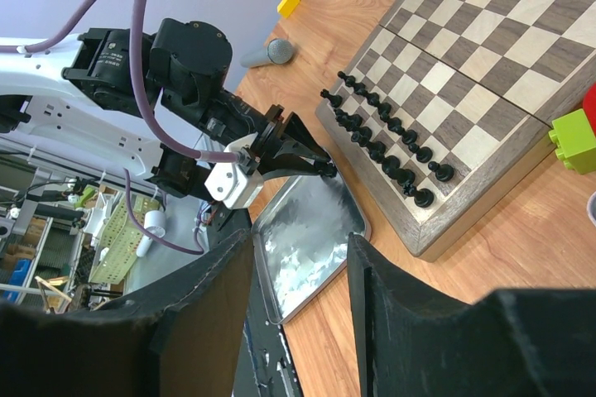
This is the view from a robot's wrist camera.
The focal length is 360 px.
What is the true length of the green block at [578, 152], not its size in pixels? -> 4.1 centimetres
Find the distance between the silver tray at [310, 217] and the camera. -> 47.1 centimetres
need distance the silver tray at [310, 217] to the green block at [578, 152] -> 30.5 centimetres
